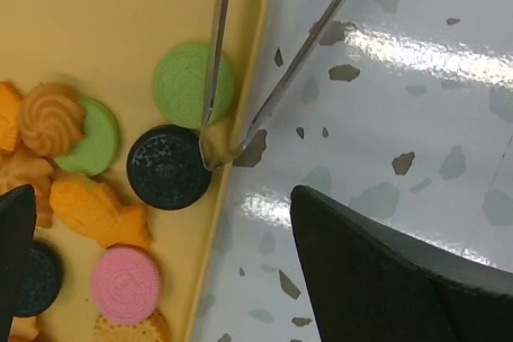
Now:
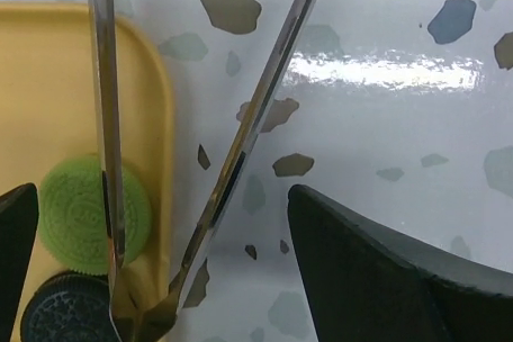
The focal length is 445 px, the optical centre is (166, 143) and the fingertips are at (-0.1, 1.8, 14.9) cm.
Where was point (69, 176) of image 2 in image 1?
[181, 54]
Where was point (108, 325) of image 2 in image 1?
[190, 162]
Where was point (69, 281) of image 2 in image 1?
[168, 129]
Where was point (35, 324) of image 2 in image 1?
[138, 155]
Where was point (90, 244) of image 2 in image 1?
[187, 106]
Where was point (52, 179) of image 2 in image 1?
[169, 55]
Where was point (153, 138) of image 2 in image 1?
[246, 36]
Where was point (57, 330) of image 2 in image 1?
[154, 161]
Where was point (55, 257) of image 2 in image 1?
[161, 112]
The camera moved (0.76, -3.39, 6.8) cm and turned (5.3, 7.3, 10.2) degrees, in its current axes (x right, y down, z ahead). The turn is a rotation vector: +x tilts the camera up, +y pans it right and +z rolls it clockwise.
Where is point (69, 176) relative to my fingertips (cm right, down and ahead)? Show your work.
Same point in image 1: (181, 54)
Lens distortion: small
Corrected for the turn = (181, 54) rotated by (-5.3, -7.3, -10.2) degrees = (112, 99)
Disparity in y = 99 - 176 = -77 px
Pixels from centre = 99 - 143 = -44 px
Depth = (focal length · move down - pixels from centre · move ahead) / disparity = (445 · (-3.39) - (-44) · 6.8) / (-77) = (-1508.55 - (-299.2)) / (-77) = -1209.35 / (-77) = 15.7 cm
Right of the camera = (x - centre x) · depth / focal length = (69 - 166) · 15.7 / 445 = -3.4 cm
Down from the camera = (y - centre y) · depth / focal length = (176 - 143) · 15.7 / 445 = 1.2 cm
Offset = (right, down, depth) - fingertips = (-3.4, 1.2, 15.7) - (-0.1, 1.8, 14.9) = (-3.3, -0.6, 0.8) cm
Would closing now pinch that exact spot? maybe
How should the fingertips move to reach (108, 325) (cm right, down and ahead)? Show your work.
Same point in image 1: (190, 162)
Lens distortion: small
Corrected for the turn = (190, 162) rotated by (-5.3, -7.3, -10.2) degrees = (140, 204)
Disparity in y = 204 - 325 = -121 px
Pixels from centre = 204 - 143 = 61 px
Depth = (focal length · move down - pixels from centre · move ahead) / disparity = (445 · (-3.39) - 61 · 6.8) / (-121) = (-1508.55 - 414.8) / (-121) = -1923.35 / (-121) = 15.9 cm
Right of the camera = (x - centre x) · depth / focal length = (108 - 166) · 15.9 / 445 = -2.1 cm
Down from the camera = (y - centre y) · depth / focal length = (325 - 143) · 15.9 / 445 = 6.5 cm
Offset = (right, down, depth) - fingertips = (-2.1, 6.5, 15.9) - (-0.1, 1.8, 14.9) = (-2.0, 4.7, 1.0) cm
Would closing now pinch that exact spot? no
